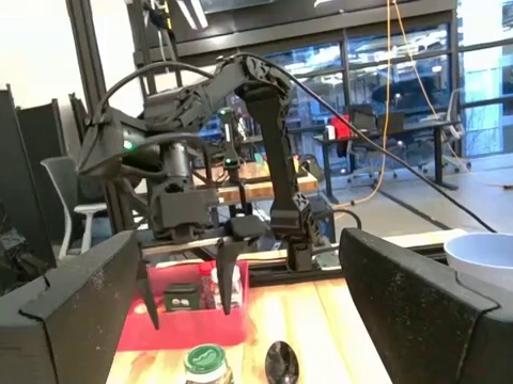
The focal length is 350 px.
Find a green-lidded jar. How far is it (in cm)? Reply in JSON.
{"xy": [207, 352], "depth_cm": 36.2}
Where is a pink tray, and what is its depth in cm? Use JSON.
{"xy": [190, 329], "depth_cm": 53.8}
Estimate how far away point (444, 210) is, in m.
3.348
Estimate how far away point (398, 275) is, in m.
0.083
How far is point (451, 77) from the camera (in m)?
4.333
